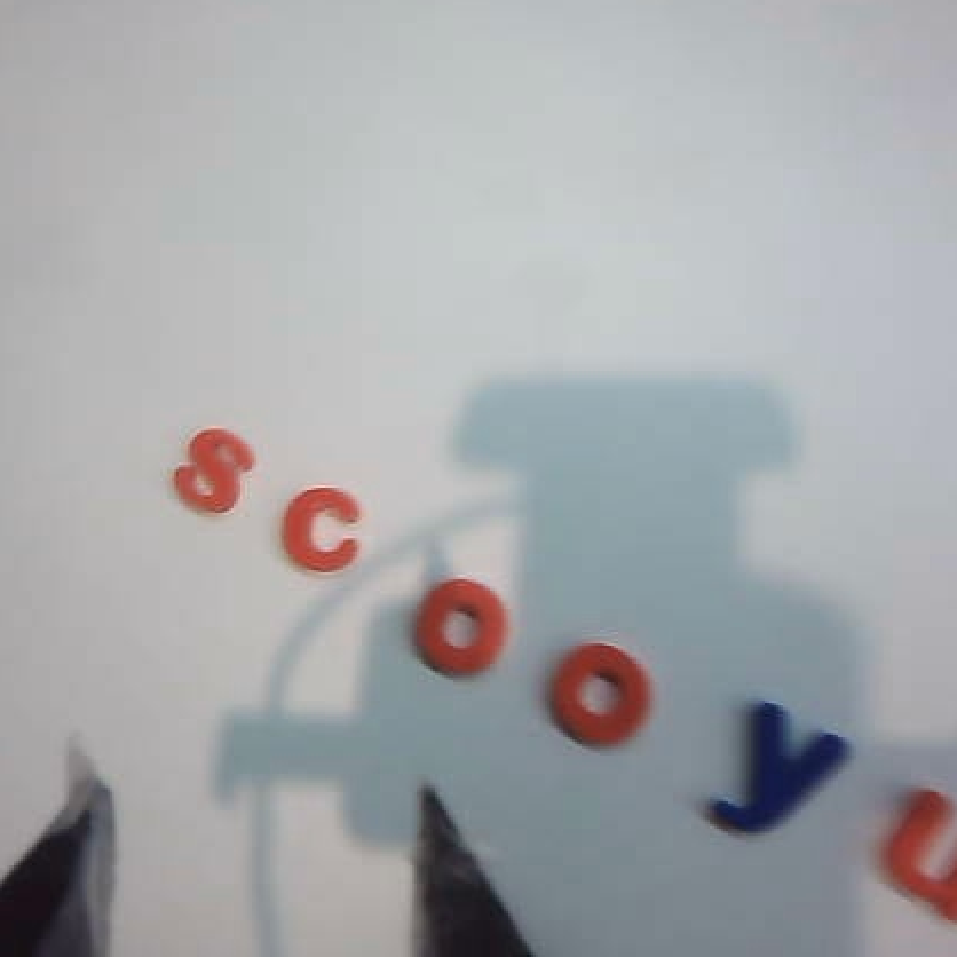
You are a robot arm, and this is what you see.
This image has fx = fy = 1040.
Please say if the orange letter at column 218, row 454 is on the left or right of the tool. left
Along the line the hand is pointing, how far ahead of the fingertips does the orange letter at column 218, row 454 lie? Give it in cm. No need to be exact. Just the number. 20
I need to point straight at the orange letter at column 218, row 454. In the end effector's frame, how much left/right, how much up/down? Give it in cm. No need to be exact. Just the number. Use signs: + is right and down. -4, 10
